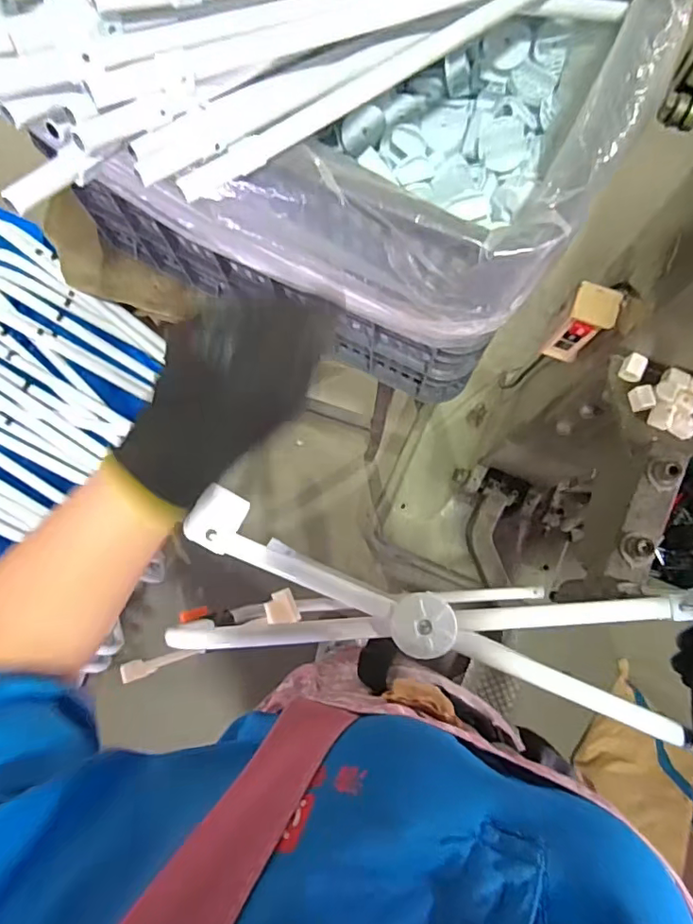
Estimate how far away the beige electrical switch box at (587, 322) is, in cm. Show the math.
Edges: (608, 287), (563, 363)
Real size: about 10.5 cm
Apparent size = sqrt((608 - 563)^2 + (363 - 287)^2) = 88 px
Focal length: about 550 px
Depth = focal length * real size / apparent size = 550 * 10.5 / 88 = 65.6 cm
